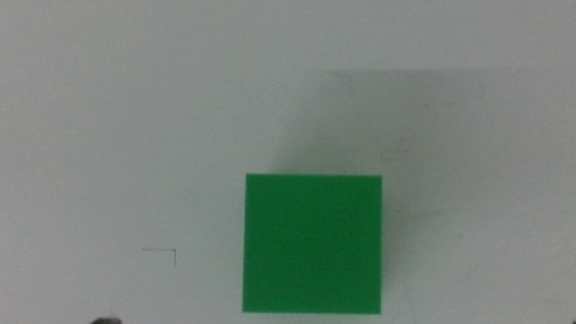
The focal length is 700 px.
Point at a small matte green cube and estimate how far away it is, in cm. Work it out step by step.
Pixel: (313, 265)
Opposite edges: (243, 243), (382, 243)
Size in pixels = 382 - 243 = 139 px
True size ≈ 4.9 cm
Depth = focal length · true size / size in pixels = 700 · 4.9 / 139 = 24.7 cm
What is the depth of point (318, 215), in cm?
24.9
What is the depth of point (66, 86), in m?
0.309
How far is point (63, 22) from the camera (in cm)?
31.3
